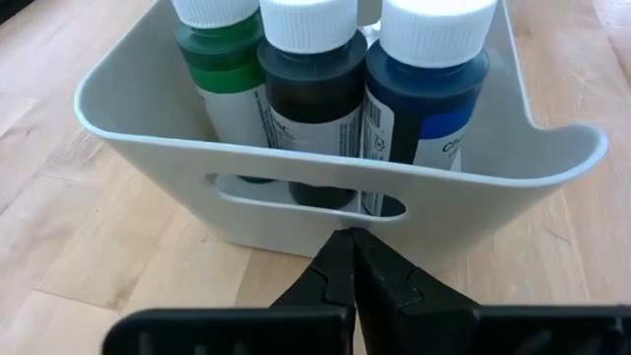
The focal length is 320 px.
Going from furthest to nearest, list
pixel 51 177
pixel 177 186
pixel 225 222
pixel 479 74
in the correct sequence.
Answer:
pixel 51 177
pixel 225 222
pixel 177 186
pixel 479 74

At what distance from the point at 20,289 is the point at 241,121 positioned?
0.13 meters

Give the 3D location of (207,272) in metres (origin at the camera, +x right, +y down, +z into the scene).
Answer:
(-0.051, 0.042, 0.146)

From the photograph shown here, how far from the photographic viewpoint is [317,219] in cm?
10.8

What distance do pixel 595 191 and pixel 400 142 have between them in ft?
0.42

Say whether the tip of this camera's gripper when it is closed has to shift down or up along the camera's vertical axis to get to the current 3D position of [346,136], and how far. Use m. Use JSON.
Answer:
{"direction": "up", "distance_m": 0.034}

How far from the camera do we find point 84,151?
0.20m

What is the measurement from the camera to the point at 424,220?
0.09 m

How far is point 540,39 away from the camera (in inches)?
9.05

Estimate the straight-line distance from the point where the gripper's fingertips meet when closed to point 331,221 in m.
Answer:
0.009

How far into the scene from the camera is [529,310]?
36 mm

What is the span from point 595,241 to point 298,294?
0.15 meters

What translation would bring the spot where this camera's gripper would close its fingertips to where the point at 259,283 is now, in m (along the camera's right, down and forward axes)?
(-0.036, 0.026, 0.032)

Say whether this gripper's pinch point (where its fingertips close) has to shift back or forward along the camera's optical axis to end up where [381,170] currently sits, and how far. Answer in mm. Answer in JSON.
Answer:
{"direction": "back", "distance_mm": 34}

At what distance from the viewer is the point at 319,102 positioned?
0.10m

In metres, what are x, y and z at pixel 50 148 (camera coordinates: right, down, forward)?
(-0.168, -0.021, 0.199)

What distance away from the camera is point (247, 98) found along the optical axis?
12.0 centimetres

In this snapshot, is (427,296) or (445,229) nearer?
(427,296)

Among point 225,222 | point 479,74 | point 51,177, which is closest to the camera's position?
point 479,74

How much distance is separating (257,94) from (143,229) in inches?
3.79

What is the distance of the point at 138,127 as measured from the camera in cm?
11.6

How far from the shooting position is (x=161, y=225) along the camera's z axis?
0.16 metres

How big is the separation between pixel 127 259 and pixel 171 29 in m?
0.11

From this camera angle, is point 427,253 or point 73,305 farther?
point 73,305

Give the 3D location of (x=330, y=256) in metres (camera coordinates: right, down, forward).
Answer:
(0.003, 0.019, 0.082)

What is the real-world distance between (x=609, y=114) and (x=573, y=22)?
102 millimetres
